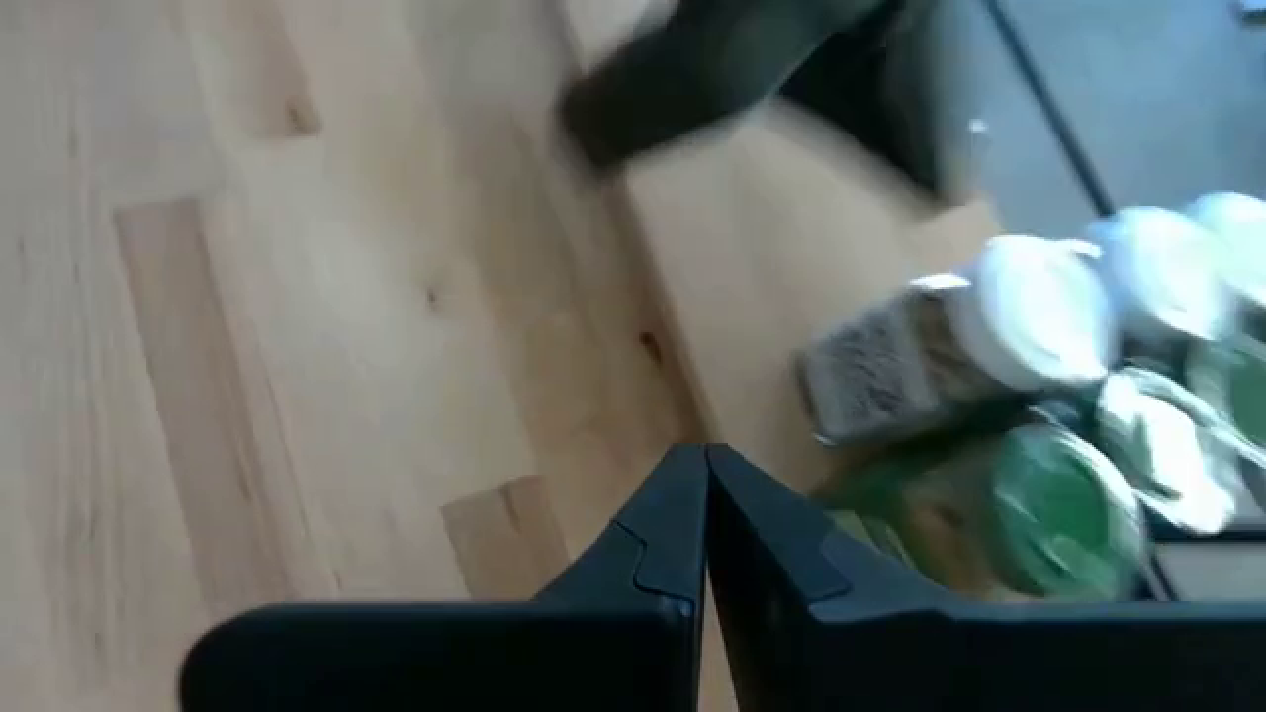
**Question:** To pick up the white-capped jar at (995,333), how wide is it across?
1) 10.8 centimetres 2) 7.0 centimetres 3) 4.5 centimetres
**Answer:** 3

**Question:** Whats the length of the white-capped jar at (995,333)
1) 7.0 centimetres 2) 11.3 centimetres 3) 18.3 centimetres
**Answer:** 2

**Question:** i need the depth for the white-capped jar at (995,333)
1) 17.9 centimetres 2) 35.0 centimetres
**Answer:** 1

